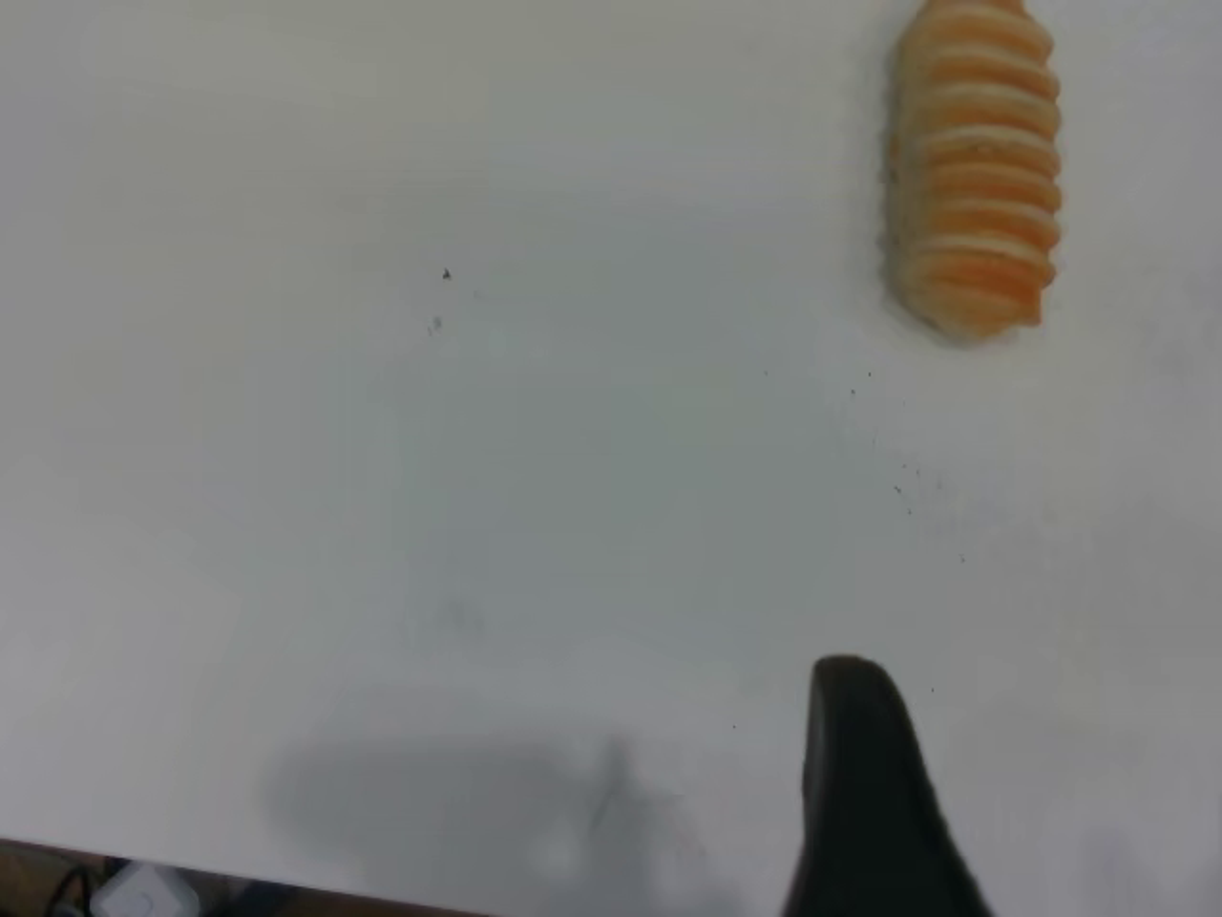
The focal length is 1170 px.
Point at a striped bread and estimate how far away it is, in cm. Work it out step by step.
Position in the image: (978, 119)
Endpoints: (894, 169), (1058, 169)
Size in pixels = 1058 - 894 = 164 px
Physical size ≈ 6.3 cm
Depth = focal length × physical size / size in pixels = 1170 × 6.3 / 164 = 44.9 cm
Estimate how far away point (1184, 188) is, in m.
0.506
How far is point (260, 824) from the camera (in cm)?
40.3
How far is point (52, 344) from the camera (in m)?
0.441
